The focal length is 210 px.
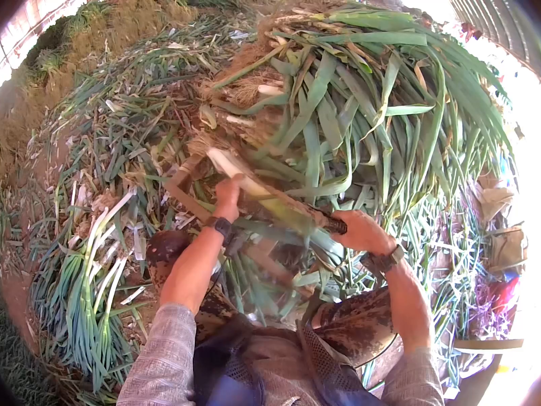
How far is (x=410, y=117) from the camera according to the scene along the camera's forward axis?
14.88 inches

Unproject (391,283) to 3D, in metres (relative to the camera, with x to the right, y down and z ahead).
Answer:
(0.235, 0.154, 0.331)

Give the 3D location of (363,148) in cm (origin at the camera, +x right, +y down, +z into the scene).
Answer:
(22.5, -13.3, 45.5)

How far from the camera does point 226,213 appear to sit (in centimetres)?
47.8

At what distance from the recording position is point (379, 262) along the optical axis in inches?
14.24

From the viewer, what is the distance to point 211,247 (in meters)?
0.400

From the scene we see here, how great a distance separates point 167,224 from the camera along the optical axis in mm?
886

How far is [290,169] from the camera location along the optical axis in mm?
586

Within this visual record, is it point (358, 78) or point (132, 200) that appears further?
point (132, 200)

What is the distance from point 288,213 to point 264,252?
13.0cm

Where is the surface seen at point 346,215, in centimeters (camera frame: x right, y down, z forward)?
(16.1, 2.6, 42.0)

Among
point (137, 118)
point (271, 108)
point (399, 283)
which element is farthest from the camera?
point (137, 118)

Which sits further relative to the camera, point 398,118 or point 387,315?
point 398,118

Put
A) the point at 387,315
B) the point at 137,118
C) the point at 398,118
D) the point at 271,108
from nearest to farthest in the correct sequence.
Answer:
1. the point at 387,315
2. the point at 398,118
3. the point at 271,108
4. the point at 137,118

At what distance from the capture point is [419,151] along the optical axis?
1.261ft

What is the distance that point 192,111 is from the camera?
1036 millimetres

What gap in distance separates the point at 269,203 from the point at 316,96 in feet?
0.948

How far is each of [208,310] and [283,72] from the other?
0.615m

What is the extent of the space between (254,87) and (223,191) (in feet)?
0.963

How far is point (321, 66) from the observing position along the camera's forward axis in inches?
15.09

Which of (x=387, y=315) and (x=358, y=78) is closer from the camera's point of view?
(x=387, y=315)

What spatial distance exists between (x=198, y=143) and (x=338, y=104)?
0.406m

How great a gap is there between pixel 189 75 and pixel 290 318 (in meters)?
1.572
